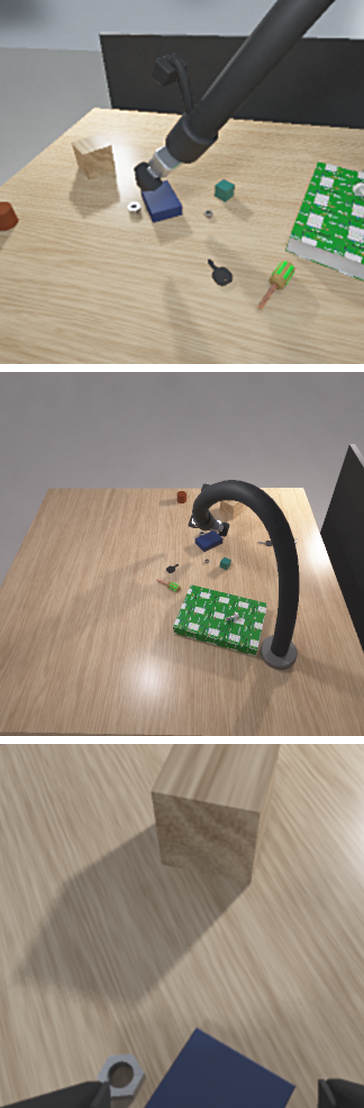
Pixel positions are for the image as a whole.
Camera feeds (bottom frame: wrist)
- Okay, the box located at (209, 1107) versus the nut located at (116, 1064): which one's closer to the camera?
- the box
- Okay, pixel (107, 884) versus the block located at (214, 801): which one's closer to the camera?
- the block located at (214, 801)
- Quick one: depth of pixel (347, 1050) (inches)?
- 8.5 inches
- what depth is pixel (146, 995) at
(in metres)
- 0.240 metres
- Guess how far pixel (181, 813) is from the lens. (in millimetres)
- 244 millimetres
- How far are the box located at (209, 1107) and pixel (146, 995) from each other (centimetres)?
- 7.4 centimetres
